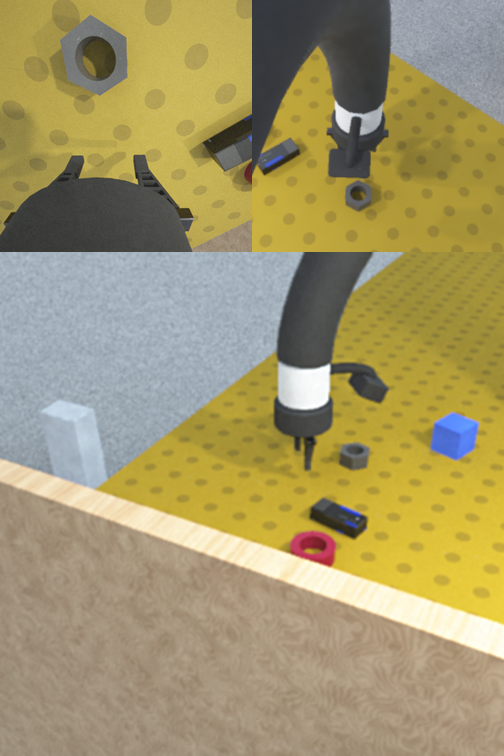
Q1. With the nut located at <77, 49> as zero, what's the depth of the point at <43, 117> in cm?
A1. Approx. 3.7 cm

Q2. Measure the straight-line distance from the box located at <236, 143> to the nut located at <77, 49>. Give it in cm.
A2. Approx. 14.3 cm

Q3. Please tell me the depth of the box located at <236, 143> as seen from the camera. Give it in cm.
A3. Approx. 11.6 cm

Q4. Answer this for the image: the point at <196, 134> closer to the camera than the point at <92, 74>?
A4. No

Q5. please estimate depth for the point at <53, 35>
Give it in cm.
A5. Approx. 9.1 cm

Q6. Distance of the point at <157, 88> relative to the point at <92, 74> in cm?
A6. Approx. 5.4 cm

